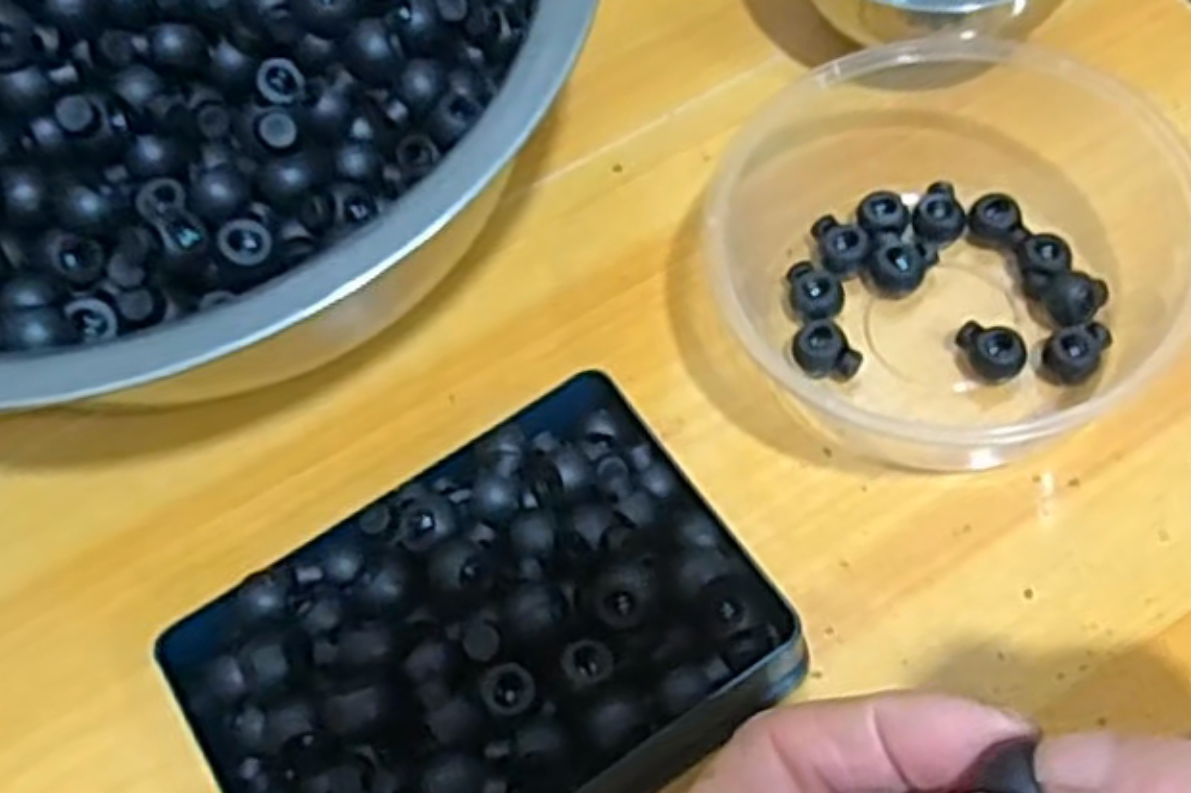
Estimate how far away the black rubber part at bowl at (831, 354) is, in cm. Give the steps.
Edges: (791, 352), (860, 353)
Real span ≈ 2.2 cm
Apparent span = √((860 - 791)² + (353 - 352)²) = 69 px
Focal length ≈ 1210 px
Distance = focal length × real span / apparent span = 1210 × 2.2 / 69 = 38.6 cm
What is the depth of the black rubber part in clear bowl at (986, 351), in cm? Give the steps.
Edges: (956, 345), (1025, 345)
Real span ≈ 2.2 cm
Apparent span = 1025 - 956 = 69 px
Distance = focal length × real span / apparent span = 1210 × 2.2 / 69 = 38.6 cm
